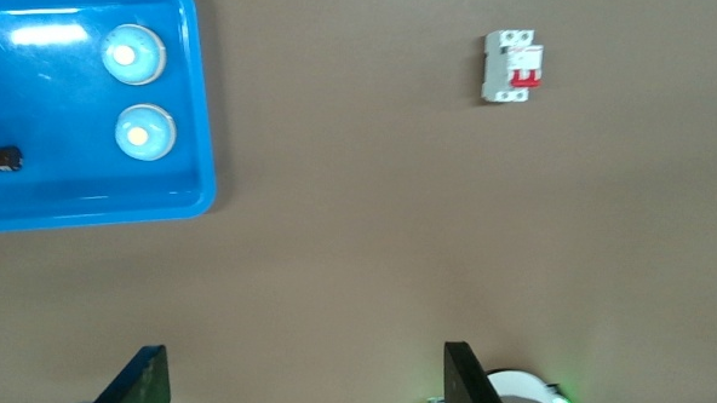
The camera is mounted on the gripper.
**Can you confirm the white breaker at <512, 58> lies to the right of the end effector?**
yes

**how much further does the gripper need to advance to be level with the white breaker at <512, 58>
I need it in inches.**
13.6 in

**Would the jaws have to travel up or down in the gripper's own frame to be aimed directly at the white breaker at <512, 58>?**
up

